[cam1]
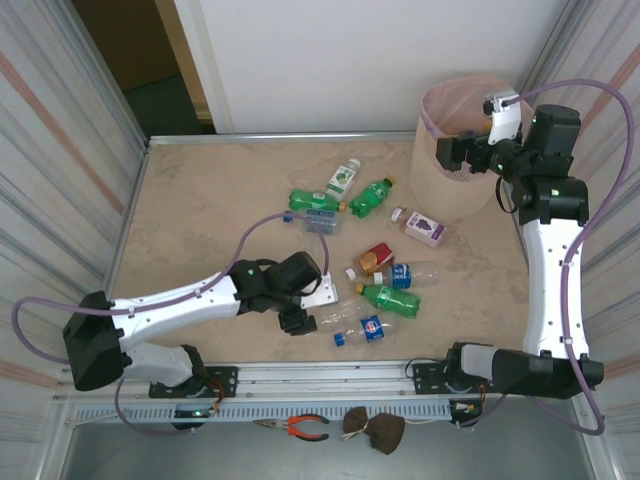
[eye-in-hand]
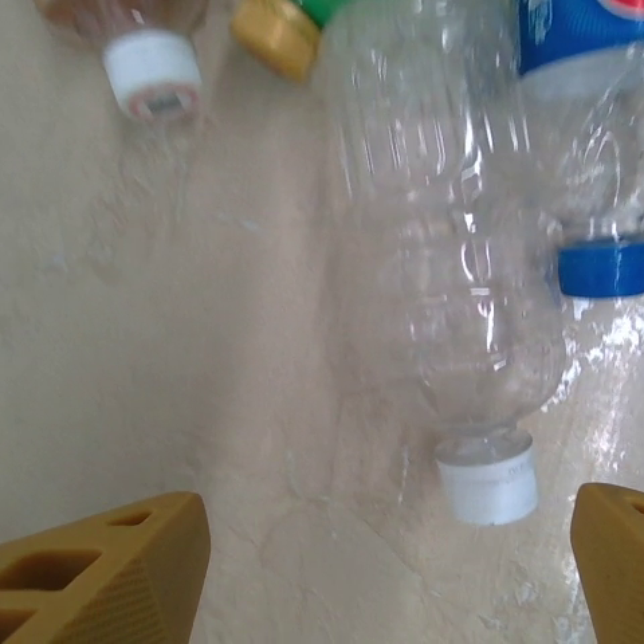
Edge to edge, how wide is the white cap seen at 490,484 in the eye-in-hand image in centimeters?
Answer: The white cap seen at 490,484 in the eye-in-hand image: about 2.9 centimetres.
